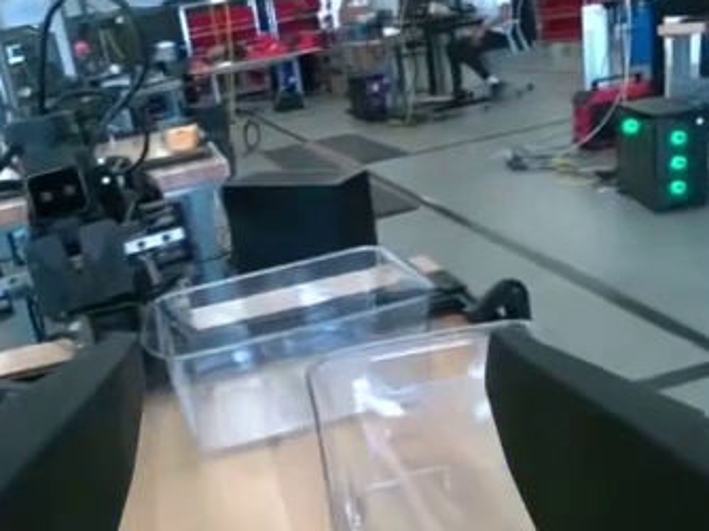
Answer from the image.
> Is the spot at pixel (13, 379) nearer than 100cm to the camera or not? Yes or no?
Yes
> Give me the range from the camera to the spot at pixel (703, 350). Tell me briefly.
Roughly 217cm from the viewpoint.
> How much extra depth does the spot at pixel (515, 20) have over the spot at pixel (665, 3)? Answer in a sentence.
The spot at pixel (515, 20) is 172cm farther back.
